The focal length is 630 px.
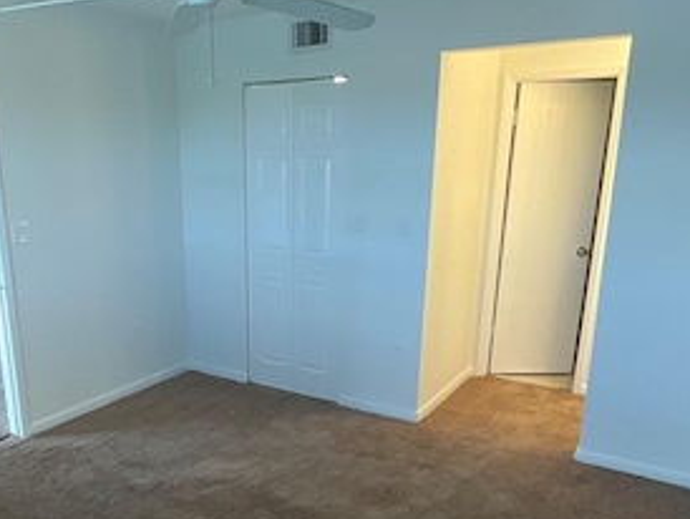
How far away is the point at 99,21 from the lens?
3.88 m

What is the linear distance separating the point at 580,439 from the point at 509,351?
4.56 ft

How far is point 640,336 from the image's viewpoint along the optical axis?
340cm

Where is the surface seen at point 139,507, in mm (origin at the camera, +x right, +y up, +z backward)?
(-995, -1196, -2789)

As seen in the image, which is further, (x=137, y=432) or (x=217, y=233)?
(x=217, y=233)

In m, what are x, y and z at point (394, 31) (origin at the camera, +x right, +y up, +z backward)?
(0.22, 1.21, -3.78)

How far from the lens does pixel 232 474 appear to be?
10.4ft

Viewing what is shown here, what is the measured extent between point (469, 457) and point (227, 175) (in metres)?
2.42

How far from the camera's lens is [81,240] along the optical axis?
3.81 m

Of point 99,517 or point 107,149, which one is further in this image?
point 107,149

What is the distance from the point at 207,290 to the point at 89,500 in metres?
2.06

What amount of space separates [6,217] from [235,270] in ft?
5.33

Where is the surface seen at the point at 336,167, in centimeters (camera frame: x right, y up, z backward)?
(-10, 53, -407)

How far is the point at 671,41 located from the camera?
324 cm

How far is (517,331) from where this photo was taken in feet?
16.2

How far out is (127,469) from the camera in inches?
124

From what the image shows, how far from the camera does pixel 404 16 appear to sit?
374cm

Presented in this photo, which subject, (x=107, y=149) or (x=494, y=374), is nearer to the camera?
(x=107, y=149)

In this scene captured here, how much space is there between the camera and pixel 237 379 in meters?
4.61

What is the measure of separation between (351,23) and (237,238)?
2331 mm

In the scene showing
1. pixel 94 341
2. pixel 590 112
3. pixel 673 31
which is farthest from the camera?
pixel 590 112

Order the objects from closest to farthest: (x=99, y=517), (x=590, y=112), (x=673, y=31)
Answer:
(x=99, y=517) → (x=673, y=31) → (x=590, y=112)

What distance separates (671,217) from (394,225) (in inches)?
54.8
